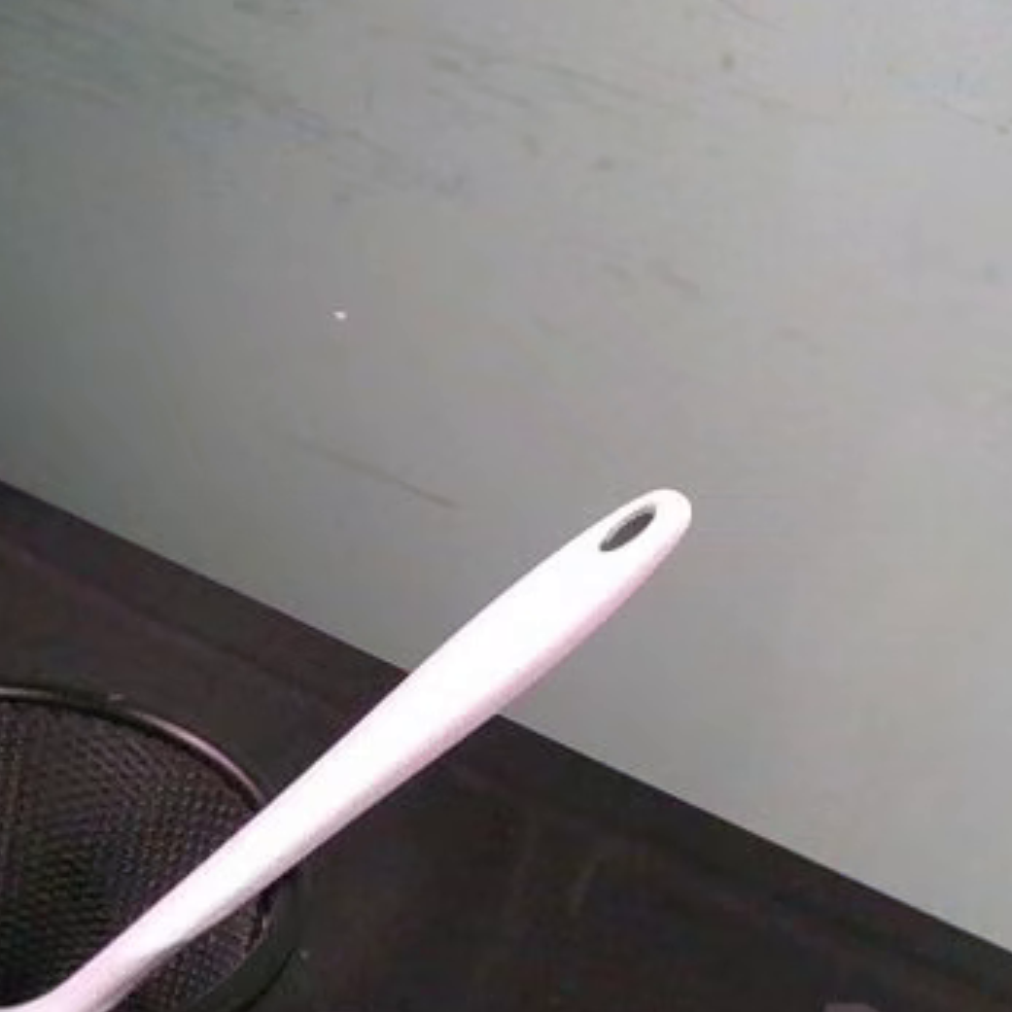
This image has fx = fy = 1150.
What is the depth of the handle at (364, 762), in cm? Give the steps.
Physical span ≈ 1.0 cm
Opposite edges: (344, 739), (390, 793)
Span in pixels = √((390 - 344)² + (793 - 739)²) = 71 px
Distance from the camera = focal length × physical span / span in pixels = 1150 × 1.0 / 71 = 16.2 cm
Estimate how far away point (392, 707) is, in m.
0.170
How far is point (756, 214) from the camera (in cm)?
63.9
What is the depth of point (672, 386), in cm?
68.7
